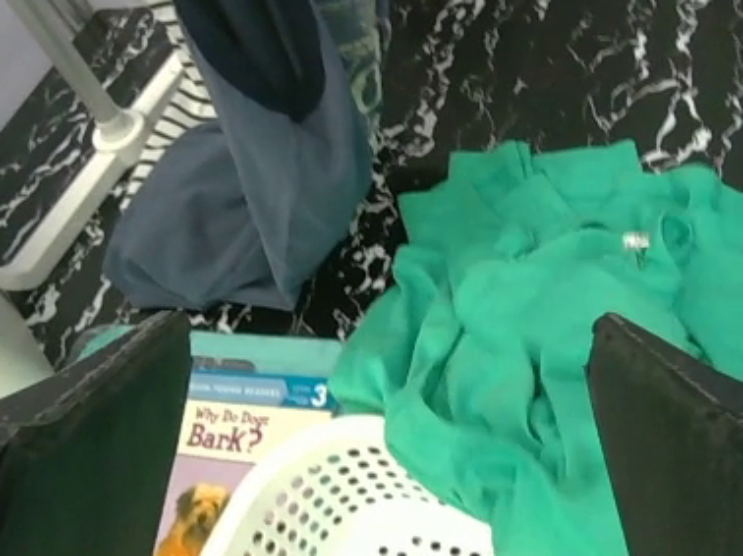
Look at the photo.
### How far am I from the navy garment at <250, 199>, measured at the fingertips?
Close to 12.4 in.

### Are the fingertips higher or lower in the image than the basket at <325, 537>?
The fingertips are higher in the image.

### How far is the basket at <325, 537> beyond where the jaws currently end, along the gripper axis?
2.8 in or so.

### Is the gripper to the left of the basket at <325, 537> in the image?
no

